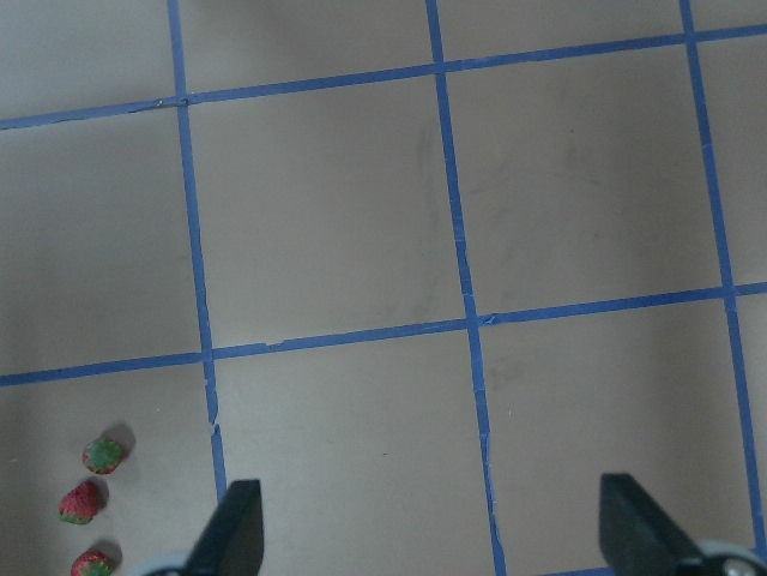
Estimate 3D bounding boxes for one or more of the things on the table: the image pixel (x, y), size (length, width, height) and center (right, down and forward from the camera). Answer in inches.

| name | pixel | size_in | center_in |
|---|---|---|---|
| red strawberry | [102, 455] | [1.1, 1.0, 1.2] | [-9.6, 5.8, 19.3] |
| red strawberry | [82, 504] | [1.2, 0.9, 1.1] | [-10.5, 7.5, 19.3] |

